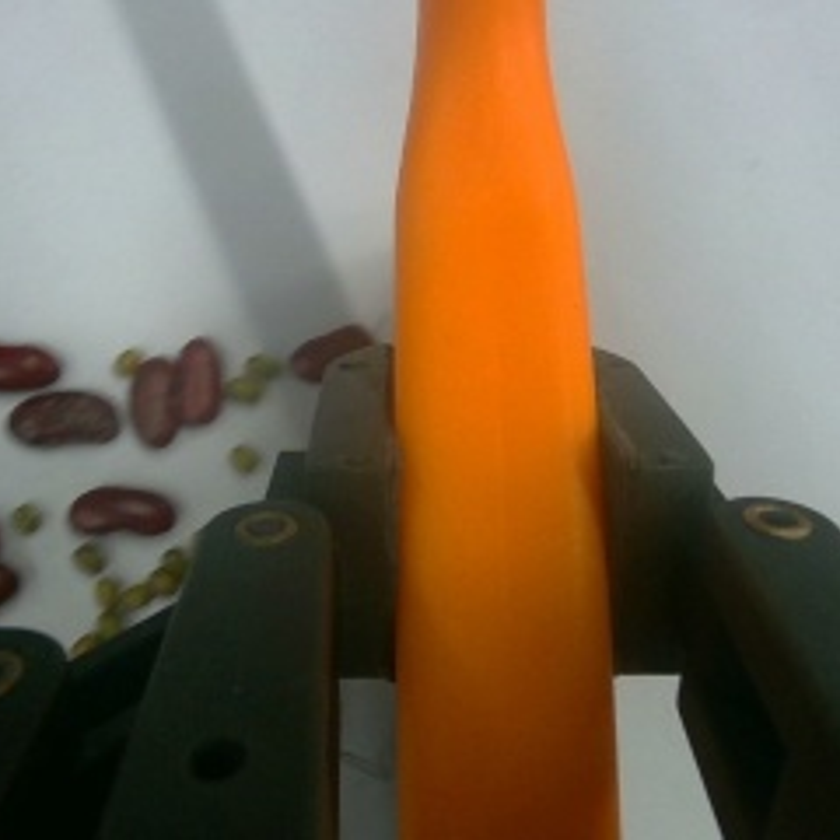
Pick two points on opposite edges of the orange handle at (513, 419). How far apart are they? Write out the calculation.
Actual size ≈ 1.9 cm
Opposite edges: (397, 422), (593, 418)
Apparent size = √((593 − 397)² + (422 − 418)²) = 196 px
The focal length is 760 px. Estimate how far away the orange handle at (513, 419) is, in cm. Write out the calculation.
Distance from the camera = focal length × actual size ÷ apparent size = 760 × 1.9 ÷ 196 = 7.4 cm
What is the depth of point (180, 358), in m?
0.14
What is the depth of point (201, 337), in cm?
13.7
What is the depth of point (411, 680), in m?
0.07
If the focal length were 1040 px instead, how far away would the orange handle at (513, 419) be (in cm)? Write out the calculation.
Distance from the camera = focal length × actual size ÷ apparent size = 1040 × 1.9 ÷ 196 = 10.1 cm
